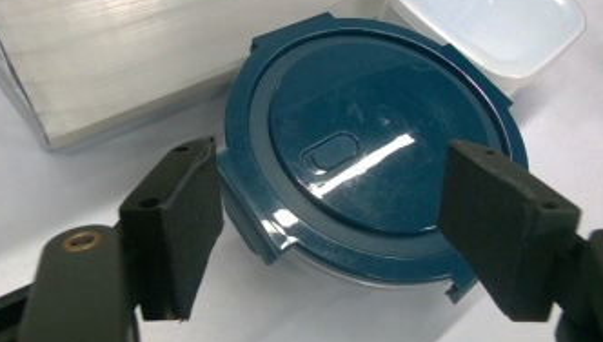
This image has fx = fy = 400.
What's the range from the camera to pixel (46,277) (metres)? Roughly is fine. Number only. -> 0.06
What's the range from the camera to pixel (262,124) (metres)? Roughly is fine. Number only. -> 0.18
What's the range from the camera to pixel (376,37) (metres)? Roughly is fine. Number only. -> 0.22
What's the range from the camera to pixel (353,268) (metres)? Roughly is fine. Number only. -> 0.15
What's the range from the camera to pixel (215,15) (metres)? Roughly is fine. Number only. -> 0.28
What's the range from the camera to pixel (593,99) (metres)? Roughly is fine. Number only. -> 0.33
